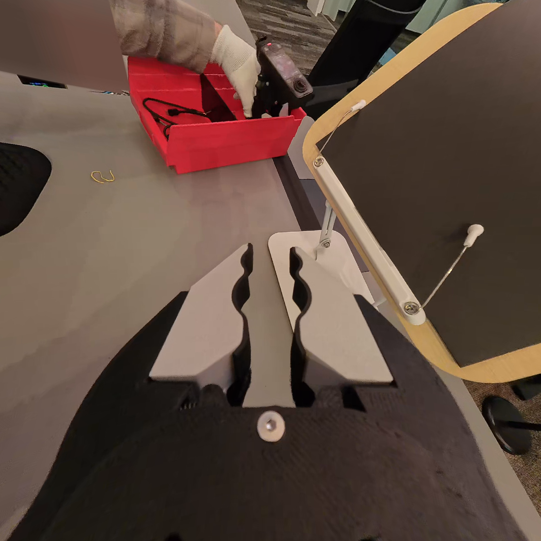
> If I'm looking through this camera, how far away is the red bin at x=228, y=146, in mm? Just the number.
442
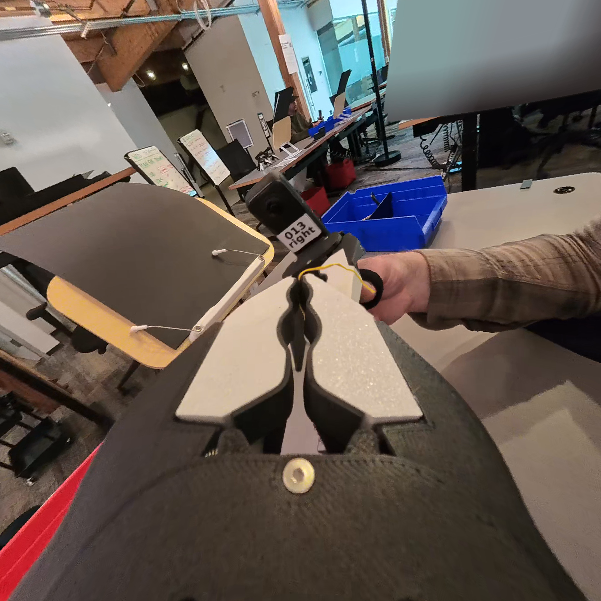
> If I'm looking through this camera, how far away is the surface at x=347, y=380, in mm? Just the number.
72
